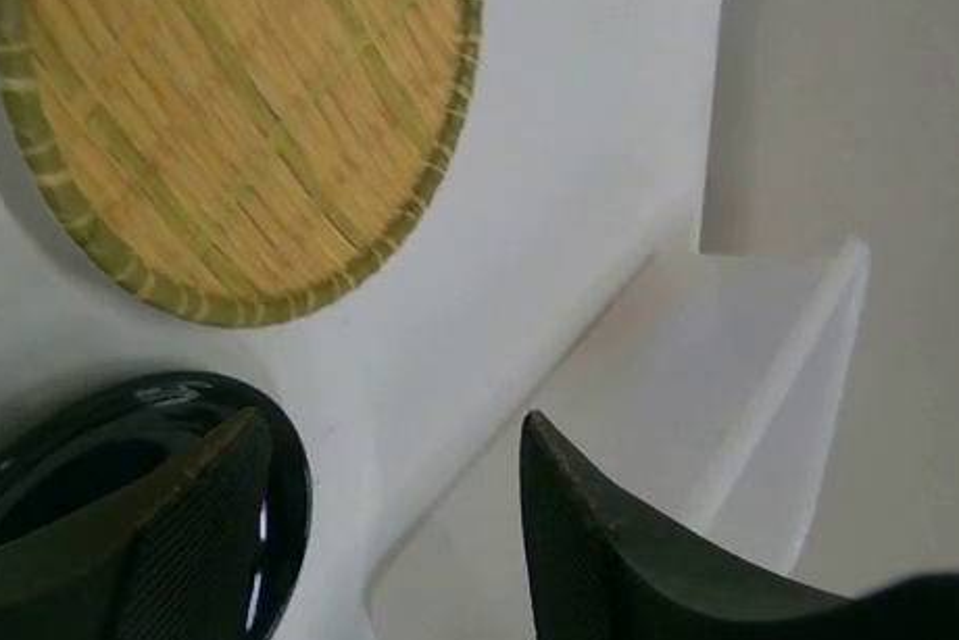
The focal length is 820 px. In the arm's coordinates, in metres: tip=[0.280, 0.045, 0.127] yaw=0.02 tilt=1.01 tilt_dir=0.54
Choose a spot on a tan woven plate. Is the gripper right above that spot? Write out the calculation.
Tan woven plate: at (234, 7)
Where the gripper would land: (37, 274)
Gap right in the picture ≈ 0.067 m
Gap up in the picture ≈ 0.062 m
Picture right, in the arm's axes = (cos(yaw), sin(yaw)) = (cos(0.02), sin(0.02)) = (1.000, 0.020)
Picture up, in the arm's axes = (-sin(yaw), cos(yaw)) = (-0.020, 1.000)
Move = gap right × picture right + gap up × picture up = 0.067 × (1.000, 0.020) + 0.062 × (-0.020, 1.000) = (0.066, 0.063) m
Target = tip + move = (0.280, 0.045) + (0.066, 0.063) = (0.346, 0.108) m
Distance to move = √(0.066² + 0.063²) = 0.091 m
Lined up (within 0.02 m)? 0.091 ≥ 0.02, so no
